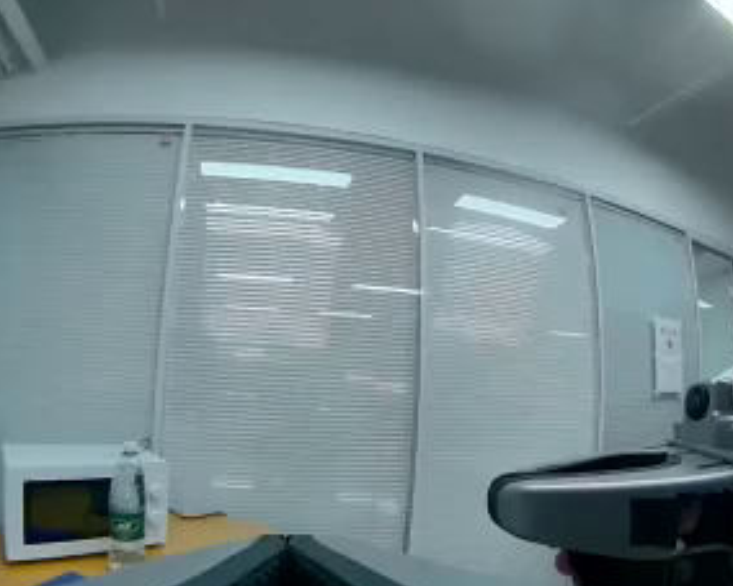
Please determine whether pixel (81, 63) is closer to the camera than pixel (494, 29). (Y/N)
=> Y
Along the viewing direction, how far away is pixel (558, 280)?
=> 6.6 feet
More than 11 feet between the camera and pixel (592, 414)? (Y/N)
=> N
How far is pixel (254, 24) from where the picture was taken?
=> 5.8 feet
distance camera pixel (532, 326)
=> 6.2 feet
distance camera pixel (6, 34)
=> 3.9 feet
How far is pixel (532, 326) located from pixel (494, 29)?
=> 5.3 feet
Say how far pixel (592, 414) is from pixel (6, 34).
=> 11.2 feet
